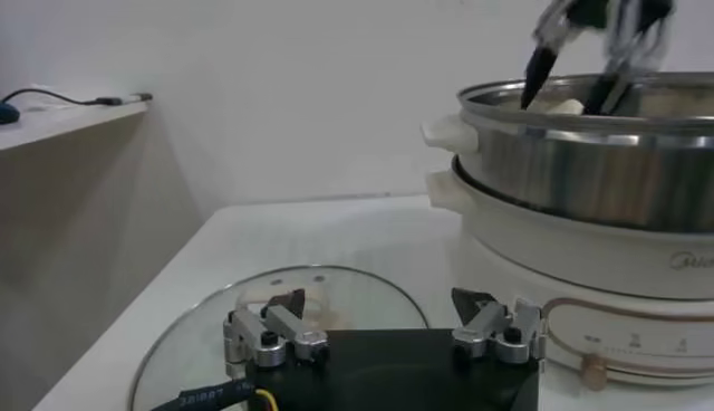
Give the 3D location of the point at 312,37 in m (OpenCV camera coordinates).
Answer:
(-0.078, -0.280, 0.598)

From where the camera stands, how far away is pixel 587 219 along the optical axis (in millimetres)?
253

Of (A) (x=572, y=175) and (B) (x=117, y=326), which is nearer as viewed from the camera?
(A) (x=572, y=175)

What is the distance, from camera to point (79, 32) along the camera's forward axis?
0.60m

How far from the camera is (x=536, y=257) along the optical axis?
0.974 ft

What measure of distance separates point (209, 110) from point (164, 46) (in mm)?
120

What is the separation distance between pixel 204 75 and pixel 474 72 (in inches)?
18.09

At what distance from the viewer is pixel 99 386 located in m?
0.34

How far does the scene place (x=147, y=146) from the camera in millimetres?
678

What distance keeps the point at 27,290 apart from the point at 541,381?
3.381 feet

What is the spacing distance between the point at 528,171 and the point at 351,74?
0.42 metres

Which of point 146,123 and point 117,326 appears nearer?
point 117,326

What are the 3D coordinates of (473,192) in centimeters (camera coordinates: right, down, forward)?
(10.2, -1.5, 33.0)

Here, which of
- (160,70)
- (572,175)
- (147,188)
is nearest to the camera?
(572,175)

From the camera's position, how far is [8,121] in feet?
1.56

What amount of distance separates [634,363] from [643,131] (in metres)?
0.18

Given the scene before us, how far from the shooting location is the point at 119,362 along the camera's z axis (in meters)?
0.36

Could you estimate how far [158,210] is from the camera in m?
0.73

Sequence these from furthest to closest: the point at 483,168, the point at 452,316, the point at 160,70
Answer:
the point at 160,70 → the point at 452,316 → the point at 483,168

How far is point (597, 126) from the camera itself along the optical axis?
229 mm

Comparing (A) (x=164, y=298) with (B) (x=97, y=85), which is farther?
(B) (x=97, y=85)

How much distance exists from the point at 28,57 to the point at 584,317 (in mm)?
884

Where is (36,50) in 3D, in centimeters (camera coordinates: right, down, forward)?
(-55.0, -26.7, 61.6)
